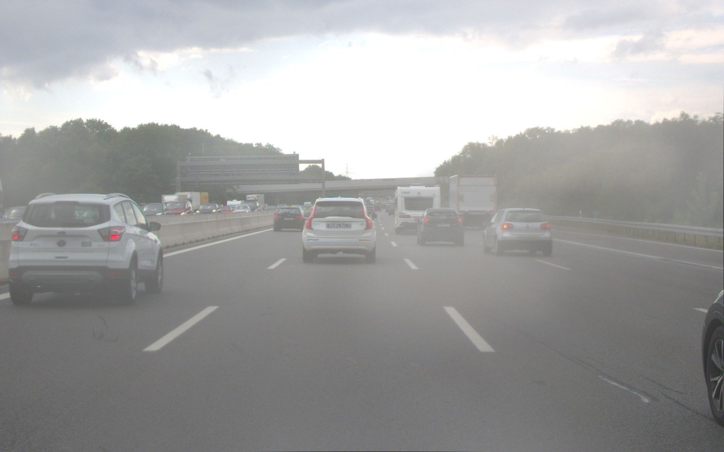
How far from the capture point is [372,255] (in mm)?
32500

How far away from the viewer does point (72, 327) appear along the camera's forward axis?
1729cm

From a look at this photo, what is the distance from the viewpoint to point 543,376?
458 inches

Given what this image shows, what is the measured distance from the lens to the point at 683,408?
32.4ft

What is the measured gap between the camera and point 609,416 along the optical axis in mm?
9386

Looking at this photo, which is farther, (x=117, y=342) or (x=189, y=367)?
(x=117, y=342)

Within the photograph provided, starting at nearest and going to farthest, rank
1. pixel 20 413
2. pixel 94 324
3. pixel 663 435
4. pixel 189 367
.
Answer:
pixel 663 435 → pixel 20 413 → pixel 189 367 → pixel 94 324

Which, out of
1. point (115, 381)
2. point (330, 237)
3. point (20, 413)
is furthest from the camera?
point (330, 237)

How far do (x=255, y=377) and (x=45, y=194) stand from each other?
665 centimetres

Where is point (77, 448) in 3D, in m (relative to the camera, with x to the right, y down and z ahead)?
(-1.79, 1.43, 8.22)

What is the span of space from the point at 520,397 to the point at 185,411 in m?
2.68

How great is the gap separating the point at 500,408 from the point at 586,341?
5265 millimetres

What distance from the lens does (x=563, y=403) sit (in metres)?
10.0

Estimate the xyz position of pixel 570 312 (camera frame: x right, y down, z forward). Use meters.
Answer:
(3.05, 1.31, 18.70)

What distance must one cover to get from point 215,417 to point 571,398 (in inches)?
118

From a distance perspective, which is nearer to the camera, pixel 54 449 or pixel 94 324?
pixel 54 449

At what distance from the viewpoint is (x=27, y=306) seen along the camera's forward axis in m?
17.1

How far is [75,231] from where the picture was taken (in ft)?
56.1

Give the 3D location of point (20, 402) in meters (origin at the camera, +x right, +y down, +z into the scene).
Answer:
(-2.63, 1.40, 10.01)

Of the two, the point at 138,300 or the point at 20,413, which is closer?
the point at 20,413

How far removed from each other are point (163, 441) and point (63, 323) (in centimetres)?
910

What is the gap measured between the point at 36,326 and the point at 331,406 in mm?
7964

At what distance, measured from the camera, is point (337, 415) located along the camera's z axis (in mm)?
9289
